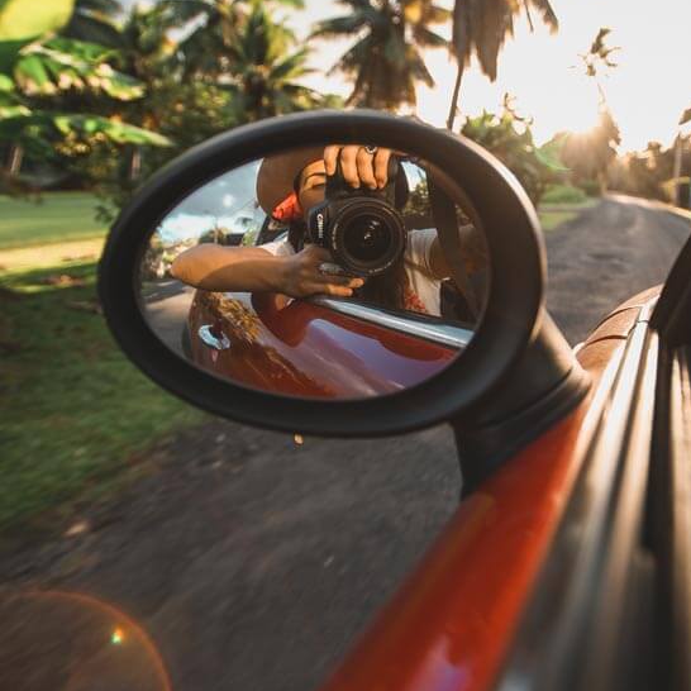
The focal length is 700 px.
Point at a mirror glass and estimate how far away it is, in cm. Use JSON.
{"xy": [319, 272], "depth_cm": 34.7}
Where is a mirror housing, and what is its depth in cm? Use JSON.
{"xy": [418, 400], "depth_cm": 29.0}
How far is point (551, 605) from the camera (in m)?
0.177
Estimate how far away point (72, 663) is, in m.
0.482
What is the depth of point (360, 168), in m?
0.306
